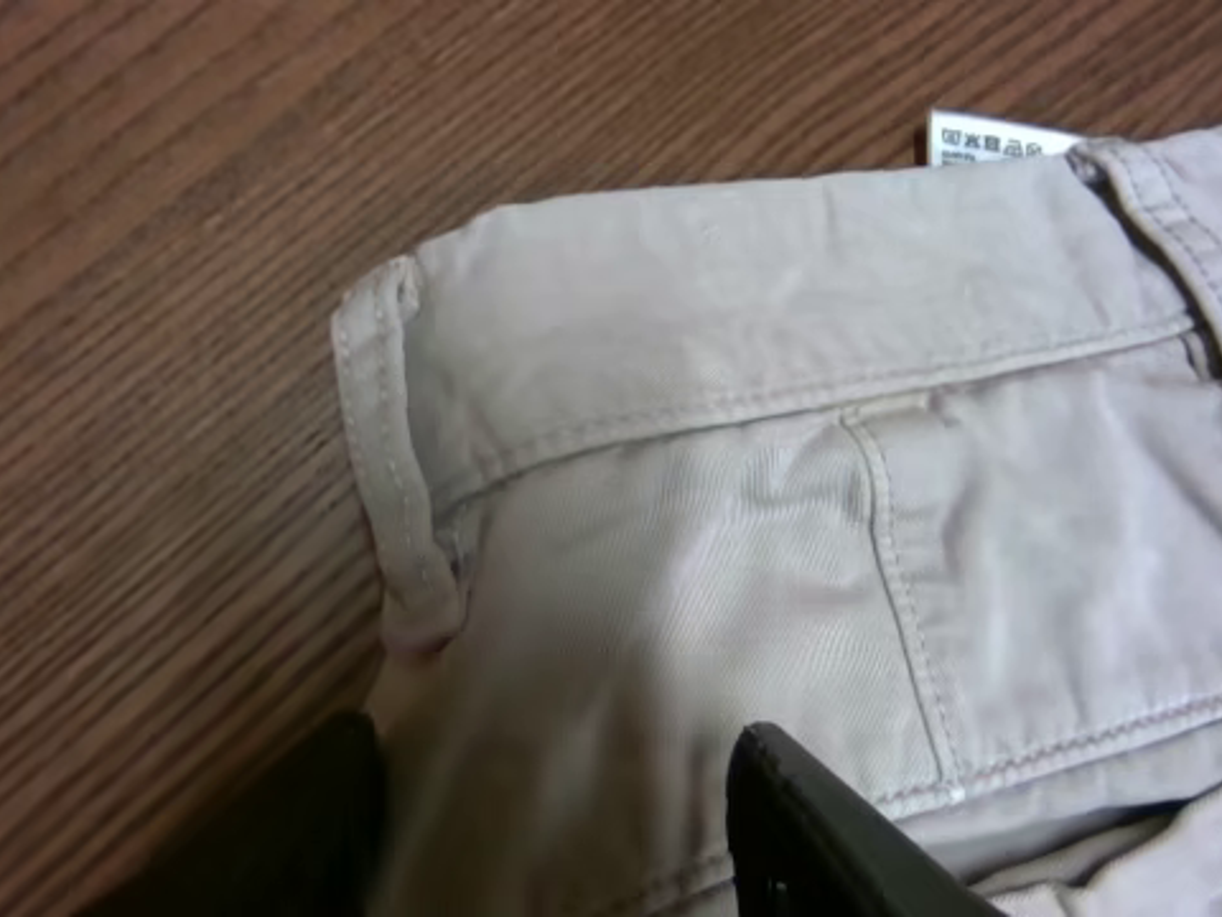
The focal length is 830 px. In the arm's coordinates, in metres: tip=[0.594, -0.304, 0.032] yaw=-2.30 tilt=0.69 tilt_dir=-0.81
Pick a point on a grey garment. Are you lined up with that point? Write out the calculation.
Grey garment: pixel (866, 459)
Spot straight below the gripper: (547, 743)
Error right in the picture ≈ 0.048 m
Error up in the picture ≈ 0.040 m
Picture right, in the arm's axes = (cos(yaw), sin(yaw)) = (cos(-2.30), sin(-2.30)) = (-0.666, -0.746)
Picture up, in the arm's axes = (-sin(yaw), cos(yaw)) = (0.746, -0.666)
Move = error right × picture right + error up × picture up = 0.048 × (-0.666, -0.746) + 0.040 × (0.746, -0.666) = (-0.002, -0.062) m
Goal = tip + move = (0.594, -0.304) + (-0.002, -0.062) = (0.592, -0.366) m
Distance to move = √((-0.002)² + (-0.062)²) = 0.062 m
Lined up (within 0.02 m)? 0.062 ≥ 0.02, so no
